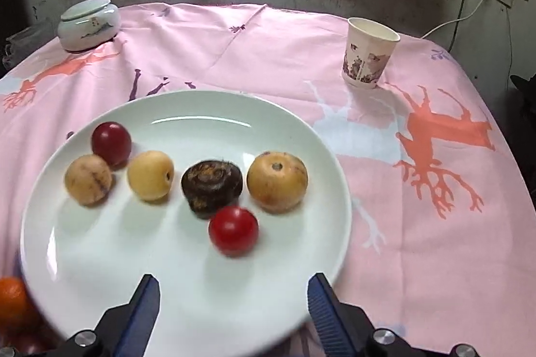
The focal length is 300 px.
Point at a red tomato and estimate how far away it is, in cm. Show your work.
Position in the image: (232, 227)
Edge pixels: (216, 212), (251, 247)
Span in pixels = √((251 - 216)² + (247 - 212)²) = 49 px
Actual span ≈ 3.3 cm
Depth = focal length × actual span / span in pixels = 300 × 3.3 / 49 = 20.2 cm
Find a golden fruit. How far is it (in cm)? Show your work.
Position in the image: (278, 178)
Edge pixels: (247, 182), (307, 182)
Span in pixels = 307 - 247 = 60 px
Actual span ≈ 4.4 cm
Depth = focal length × actual span / span in pixels = 300 × 4.4 / 60 = 22.0 cm
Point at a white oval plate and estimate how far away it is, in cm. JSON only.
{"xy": [224, 310], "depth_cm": 18.1}
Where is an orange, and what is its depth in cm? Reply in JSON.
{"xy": [10, 312], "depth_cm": 14.7}
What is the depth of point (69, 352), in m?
0.065
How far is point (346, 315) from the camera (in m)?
0.087
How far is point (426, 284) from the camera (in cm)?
18.2
